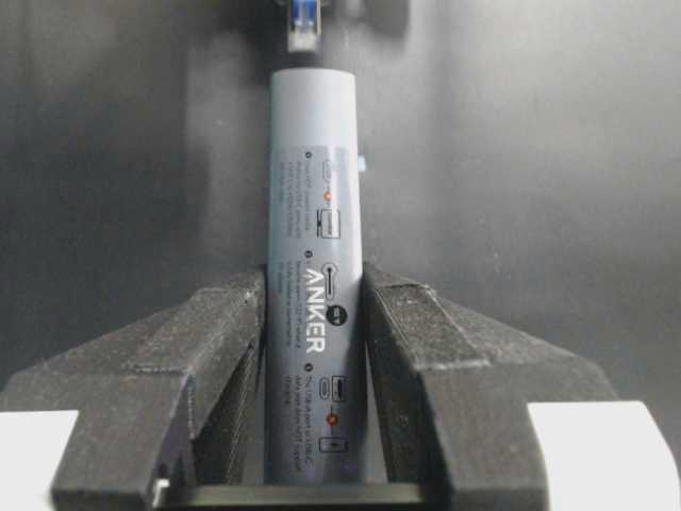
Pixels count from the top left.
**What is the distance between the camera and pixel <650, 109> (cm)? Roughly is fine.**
Seen from the camera, pixel <650, 109> lies at a depth of 28 cm.

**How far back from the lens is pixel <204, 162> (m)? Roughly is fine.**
The camera sees pixel <204, 162> at a depth of 0.28 m.

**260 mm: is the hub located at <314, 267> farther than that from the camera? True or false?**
False

